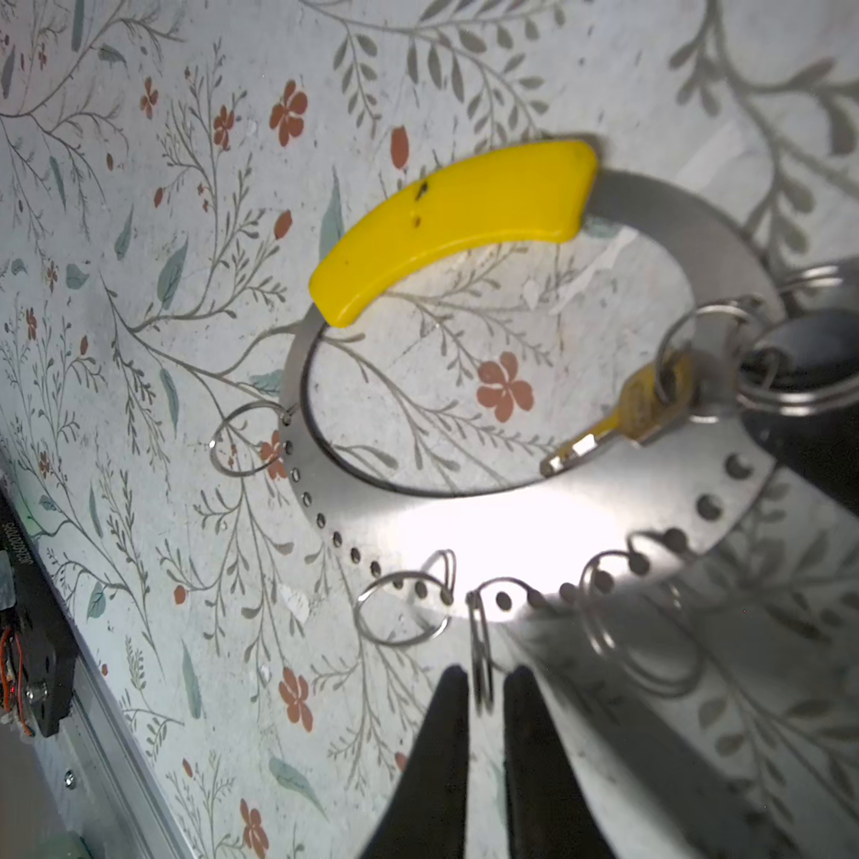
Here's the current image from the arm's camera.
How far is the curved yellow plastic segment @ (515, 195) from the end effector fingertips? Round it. 9 cm.
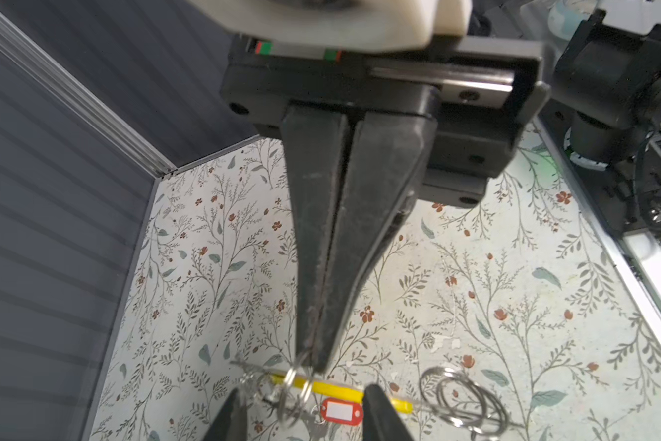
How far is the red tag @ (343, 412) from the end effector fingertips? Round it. 32 cm.
